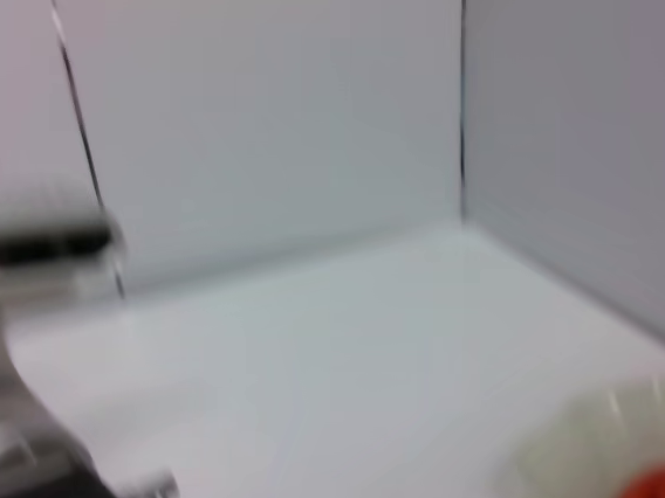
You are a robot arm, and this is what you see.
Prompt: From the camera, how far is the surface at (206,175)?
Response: 0.752 m.

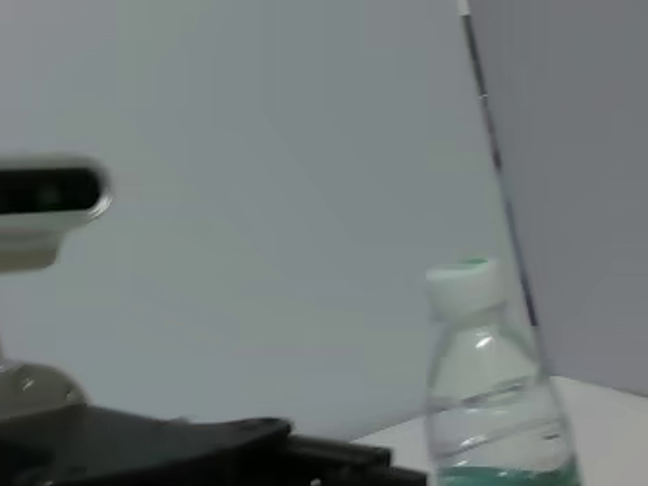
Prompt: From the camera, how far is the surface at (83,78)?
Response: 0.825 m.

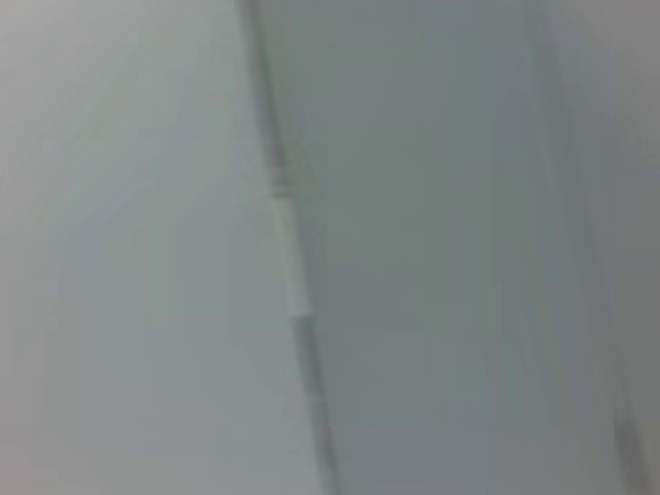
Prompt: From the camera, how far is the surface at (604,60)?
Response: 0.540 m.

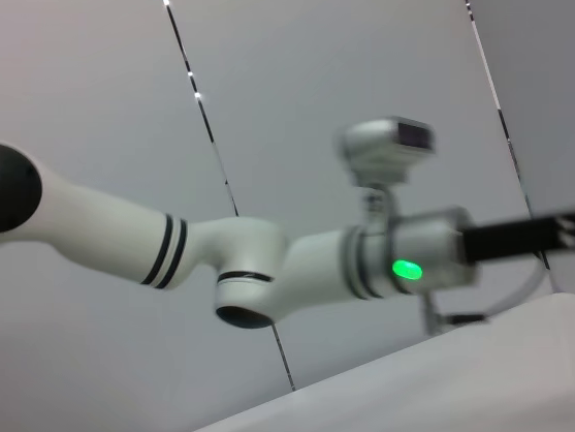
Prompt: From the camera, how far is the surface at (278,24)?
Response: 0.867 m.

